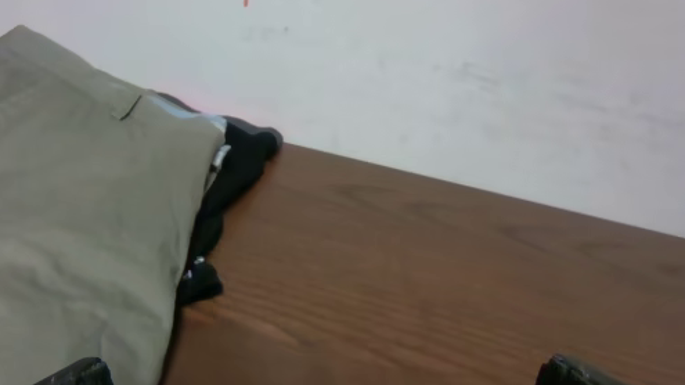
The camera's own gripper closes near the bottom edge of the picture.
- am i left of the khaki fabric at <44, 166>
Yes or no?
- no
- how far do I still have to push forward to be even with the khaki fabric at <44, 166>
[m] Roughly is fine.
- ~0.27 m
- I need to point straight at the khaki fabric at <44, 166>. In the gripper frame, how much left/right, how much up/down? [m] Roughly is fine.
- left by 0.23 m / down by 0.04 m
